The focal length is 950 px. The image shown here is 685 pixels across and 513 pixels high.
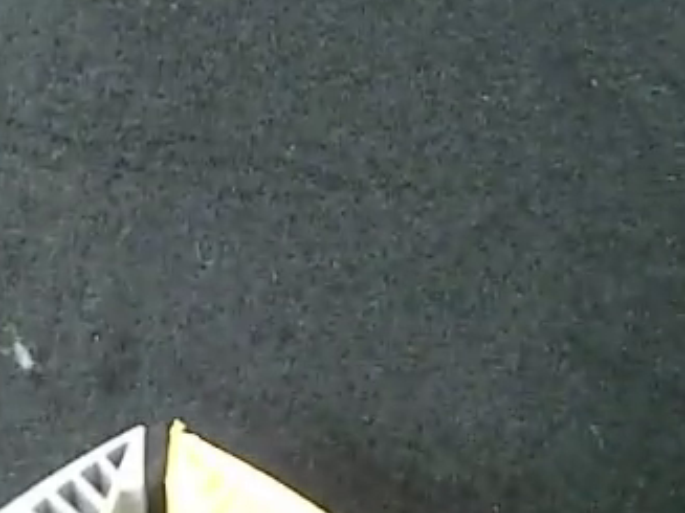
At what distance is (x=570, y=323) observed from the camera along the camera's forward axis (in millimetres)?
178

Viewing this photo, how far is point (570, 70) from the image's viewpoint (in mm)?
201

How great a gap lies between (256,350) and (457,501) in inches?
1.66

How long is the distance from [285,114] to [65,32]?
4.9cm

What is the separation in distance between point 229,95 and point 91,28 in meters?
0.033

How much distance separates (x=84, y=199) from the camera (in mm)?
177

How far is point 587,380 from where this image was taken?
17.4 cm

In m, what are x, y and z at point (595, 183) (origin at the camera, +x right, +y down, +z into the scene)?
(0.047, -0.014, 0.191)

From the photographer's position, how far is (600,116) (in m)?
0.197

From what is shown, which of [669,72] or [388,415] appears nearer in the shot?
[388,415]

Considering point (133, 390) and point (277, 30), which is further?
point (277, 30)

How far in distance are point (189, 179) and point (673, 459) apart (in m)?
0.099

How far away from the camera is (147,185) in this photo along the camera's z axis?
0.179m

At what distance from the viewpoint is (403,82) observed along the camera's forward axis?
195mm

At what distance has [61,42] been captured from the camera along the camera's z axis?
191 millimetres

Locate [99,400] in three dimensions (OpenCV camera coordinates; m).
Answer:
(-0.042, 0.025, 0.160)

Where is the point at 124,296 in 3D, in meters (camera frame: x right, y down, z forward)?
(-0.039, 0.007, 0.169)

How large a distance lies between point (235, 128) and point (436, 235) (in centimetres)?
4.4

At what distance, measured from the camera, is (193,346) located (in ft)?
0.547

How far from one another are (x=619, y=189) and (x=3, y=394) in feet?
0.394
